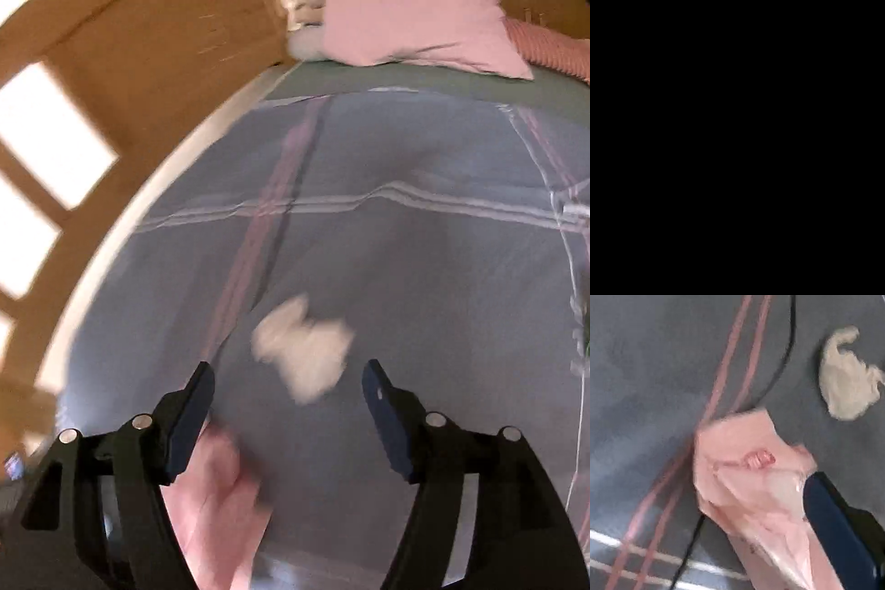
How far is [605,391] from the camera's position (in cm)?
14.0

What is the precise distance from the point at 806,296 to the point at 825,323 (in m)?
0.03

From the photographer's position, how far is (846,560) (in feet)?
0.29

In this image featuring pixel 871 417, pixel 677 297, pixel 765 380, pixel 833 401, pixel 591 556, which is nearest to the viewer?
pixel 591 556

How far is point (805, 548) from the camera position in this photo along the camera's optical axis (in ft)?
0.49

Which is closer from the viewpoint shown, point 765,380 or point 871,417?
point 765,380

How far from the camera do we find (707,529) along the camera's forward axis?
0.17m

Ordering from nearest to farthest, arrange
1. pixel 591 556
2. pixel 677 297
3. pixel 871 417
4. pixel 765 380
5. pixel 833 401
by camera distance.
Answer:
pixel 591 556, pixel 677 297, pixel 765 380, pixel 833 401, pixel 871 417

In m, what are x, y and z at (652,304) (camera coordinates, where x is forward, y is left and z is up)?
(0.154, 0.042, 0.070)

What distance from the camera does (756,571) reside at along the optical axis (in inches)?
6.30

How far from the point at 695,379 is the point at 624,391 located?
40 millimetres

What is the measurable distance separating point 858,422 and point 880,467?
0.189 feet

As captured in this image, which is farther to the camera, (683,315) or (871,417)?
(871,417)

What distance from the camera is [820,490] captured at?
0.11m

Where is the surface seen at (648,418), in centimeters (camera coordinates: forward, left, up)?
(15.3, 4.2, 1.1)

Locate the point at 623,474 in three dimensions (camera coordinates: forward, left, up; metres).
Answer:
(0.146, 0.052, -0.016)

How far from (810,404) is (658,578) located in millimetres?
148

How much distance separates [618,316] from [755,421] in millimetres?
85

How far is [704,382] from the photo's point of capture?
0.567 feet

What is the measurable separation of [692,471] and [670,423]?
27 mm

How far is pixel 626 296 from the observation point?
0.477ft

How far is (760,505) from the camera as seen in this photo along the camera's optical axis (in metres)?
0.15
